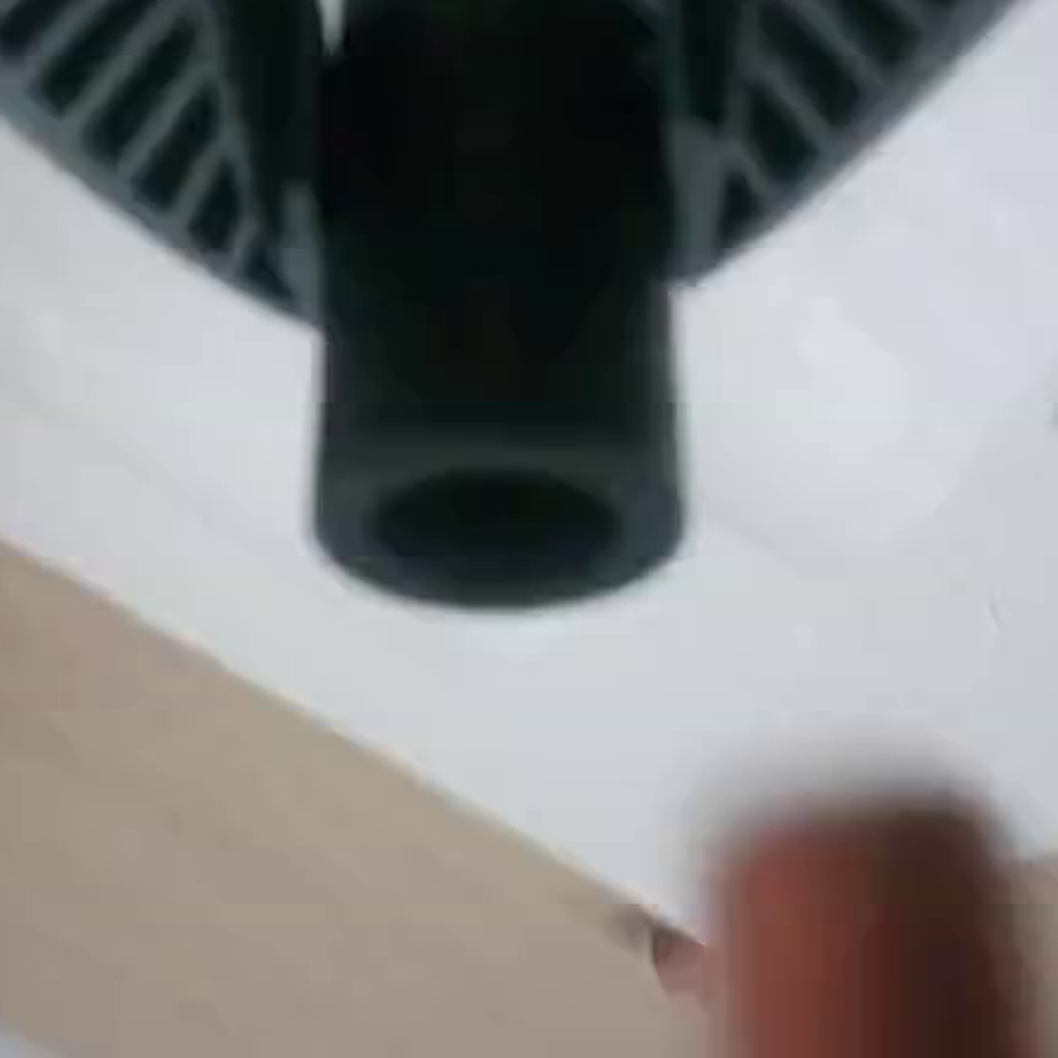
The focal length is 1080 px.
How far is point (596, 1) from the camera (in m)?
0.11
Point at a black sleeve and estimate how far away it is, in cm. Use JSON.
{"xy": [497, 336], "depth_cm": 10.0}
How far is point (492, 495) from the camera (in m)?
0.12
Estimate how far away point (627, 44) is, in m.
0.11
